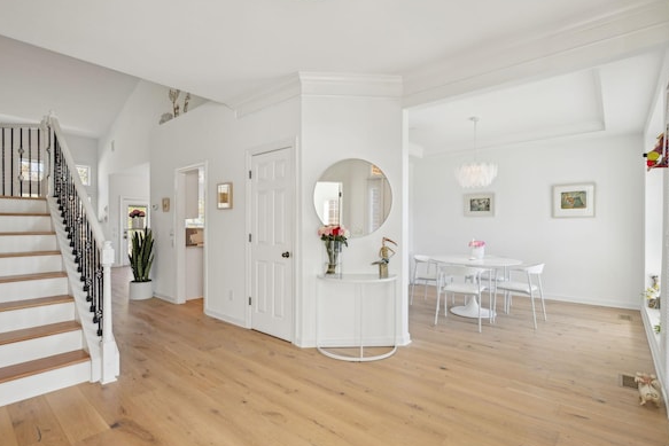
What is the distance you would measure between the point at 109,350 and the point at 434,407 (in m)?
2.34

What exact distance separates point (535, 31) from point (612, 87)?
1.39 metres

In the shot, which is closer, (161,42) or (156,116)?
(161,42)

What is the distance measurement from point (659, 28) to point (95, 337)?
437 cm

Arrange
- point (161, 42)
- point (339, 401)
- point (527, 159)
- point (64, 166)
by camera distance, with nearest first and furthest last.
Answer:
point (339, 401) → point (161, 42) → point (64, 166) → point (527, 159)

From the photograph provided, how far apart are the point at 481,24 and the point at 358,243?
201 cm

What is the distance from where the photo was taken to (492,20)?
2.49 metres

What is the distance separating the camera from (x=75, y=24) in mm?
2606

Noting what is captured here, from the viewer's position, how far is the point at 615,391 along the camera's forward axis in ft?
8.18

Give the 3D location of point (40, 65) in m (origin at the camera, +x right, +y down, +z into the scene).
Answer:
(-5.34, -2.85, 6.52)

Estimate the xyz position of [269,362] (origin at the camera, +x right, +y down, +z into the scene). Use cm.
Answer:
(-55, 119, 299)

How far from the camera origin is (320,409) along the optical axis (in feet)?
7.34

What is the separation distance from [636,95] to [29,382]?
5597mm

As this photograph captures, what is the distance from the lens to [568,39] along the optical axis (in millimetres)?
2529

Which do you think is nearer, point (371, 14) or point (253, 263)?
point (371, 14)

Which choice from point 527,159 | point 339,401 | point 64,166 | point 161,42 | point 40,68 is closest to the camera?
point 339,401

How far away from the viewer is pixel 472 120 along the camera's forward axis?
4767 mm

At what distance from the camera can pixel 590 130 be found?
474cm

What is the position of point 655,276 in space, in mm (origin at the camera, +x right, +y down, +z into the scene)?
(3942, 665, 4342)

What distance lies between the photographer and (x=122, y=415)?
2149 millimetres

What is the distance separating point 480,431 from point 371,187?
2147mm

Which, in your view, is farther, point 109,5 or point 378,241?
point 378,241

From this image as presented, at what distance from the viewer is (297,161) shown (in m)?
3.45
